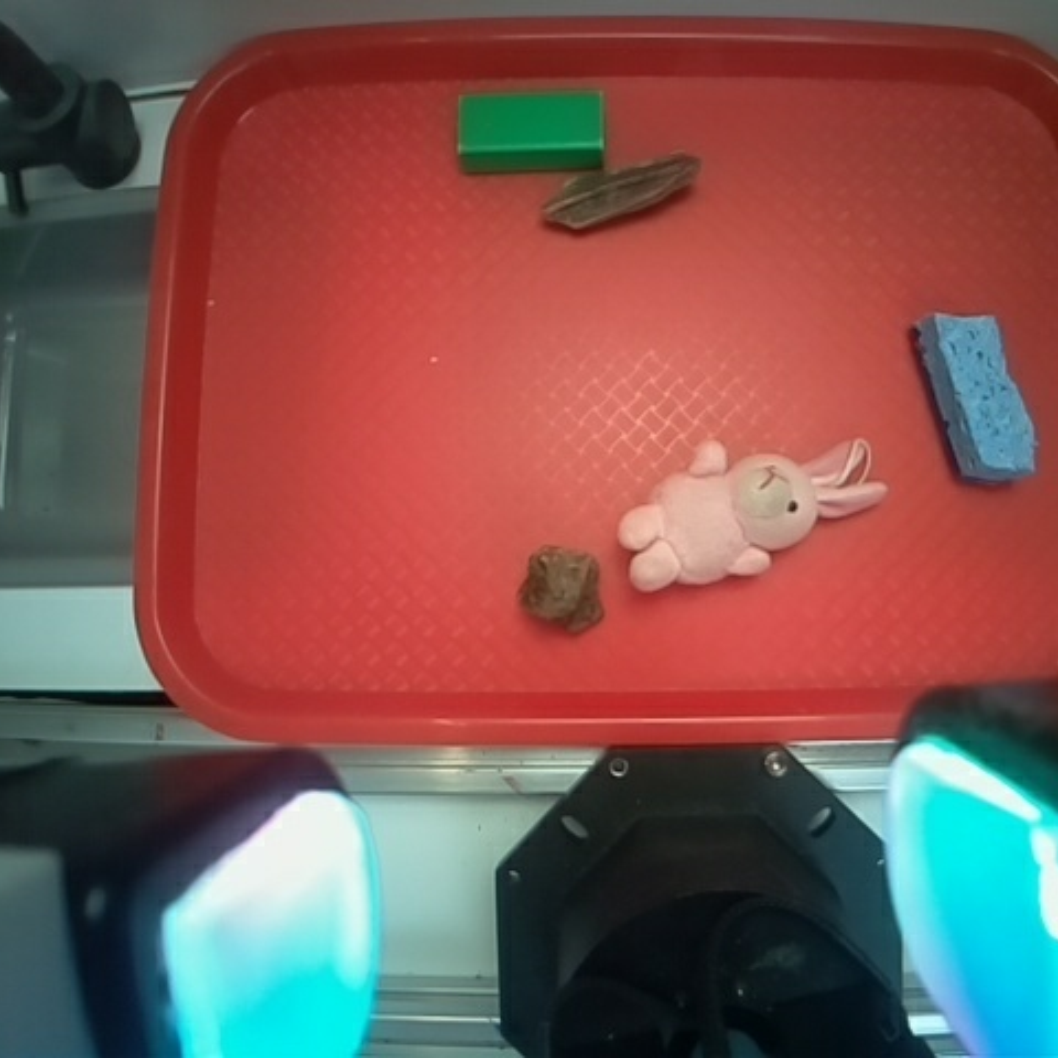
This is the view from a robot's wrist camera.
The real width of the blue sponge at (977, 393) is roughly 3.1 centimeters.
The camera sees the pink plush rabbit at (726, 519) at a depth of 26.8 centimeters.
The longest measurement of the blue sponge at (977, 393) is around 6.8 centimeters.
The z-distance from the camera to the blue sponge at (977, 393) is 27.8 centimeters.
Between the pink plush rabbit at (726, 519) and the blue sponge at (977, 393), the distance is 11.1 centimeters.
